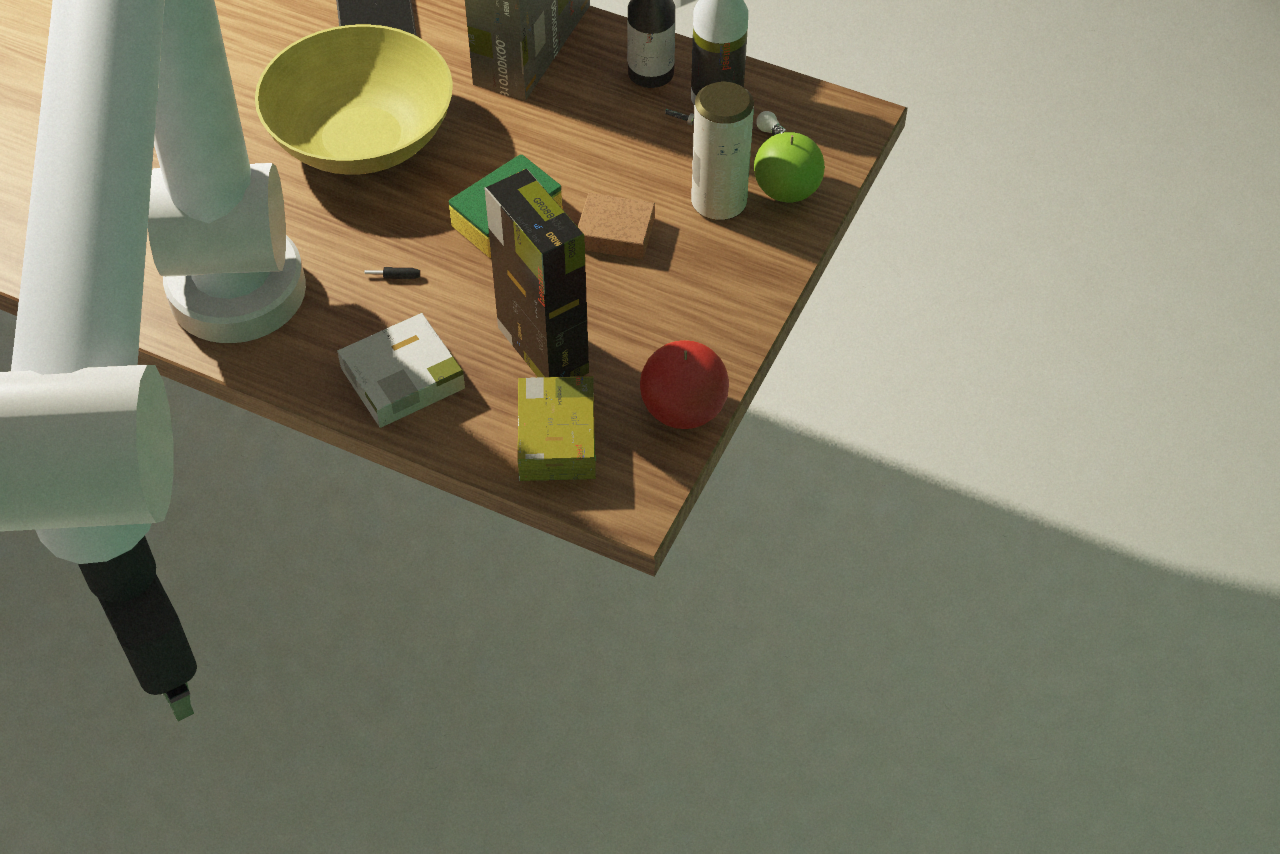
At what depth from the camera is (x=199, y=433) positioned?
251.1cm

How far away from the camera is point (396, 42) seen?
5.807 ft

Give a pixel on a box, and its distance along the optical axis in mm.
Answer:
(538, 276), 1457 mm

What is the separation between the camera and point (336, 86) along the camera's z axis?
5.850ft

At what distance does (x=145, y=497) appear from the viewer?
3.352ft

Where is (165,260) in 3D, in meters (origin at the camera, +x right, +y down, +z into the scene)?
(-0.407, -0.143, 1.530)

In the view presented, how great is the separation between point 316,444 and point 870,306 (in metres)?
0.835

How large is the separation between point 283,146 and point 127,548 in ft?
2.216

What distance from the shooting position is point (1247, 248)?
2.723 metres

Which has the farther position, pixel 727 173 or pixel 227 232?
pixel 727 173

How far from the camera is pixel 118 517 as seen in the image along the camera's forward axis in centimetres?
103.3

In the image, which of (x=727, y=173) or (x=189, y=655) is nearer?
(x=189, y=655)

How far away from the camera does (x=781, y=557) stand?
7.842 feet

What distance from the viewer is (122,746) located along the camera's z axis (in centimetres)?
222.3

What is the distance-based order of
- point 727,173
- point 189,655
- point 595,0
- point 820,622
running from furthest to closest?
1. point 595,0
2. point 820,622
3. point 727,173
4. point 189,655

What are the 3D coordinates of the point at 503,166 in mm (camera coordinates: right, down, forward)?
(-129, -246, 1689)

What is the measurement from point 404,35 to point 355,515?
85.2 cm

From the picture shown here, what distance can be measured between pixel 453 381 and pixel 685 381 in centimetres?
21.0
